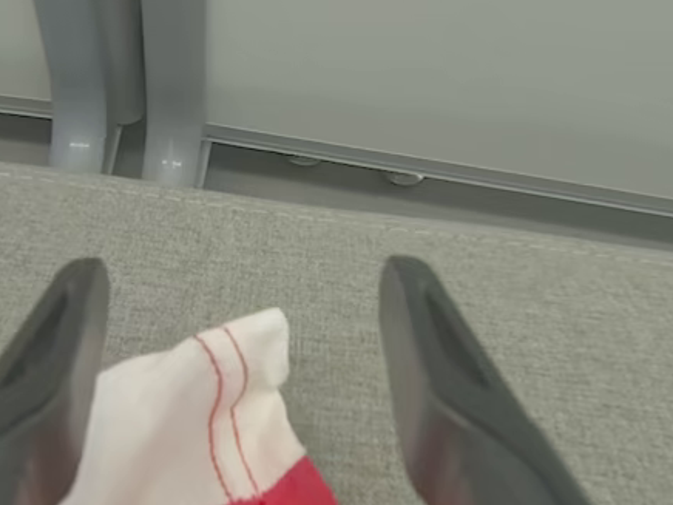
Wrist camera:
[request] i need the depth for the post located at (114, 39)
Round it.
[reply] Roughly 0.48 m
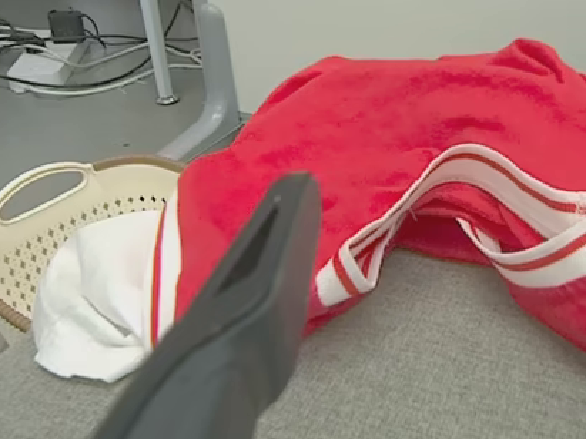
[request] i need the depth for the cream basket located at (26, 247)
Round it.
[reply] Roughly 0.83 m
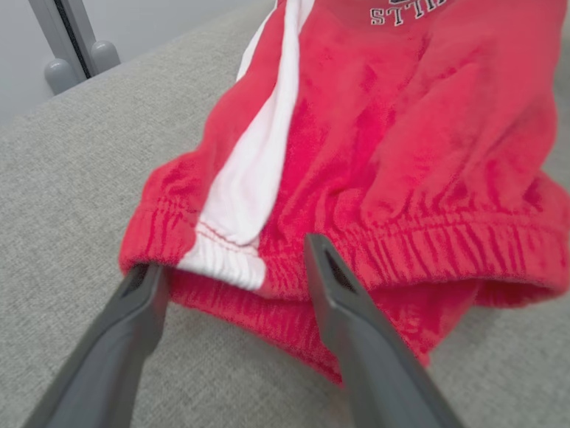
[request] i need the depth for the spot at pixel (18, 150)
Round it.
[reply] Roughly 0.19 m
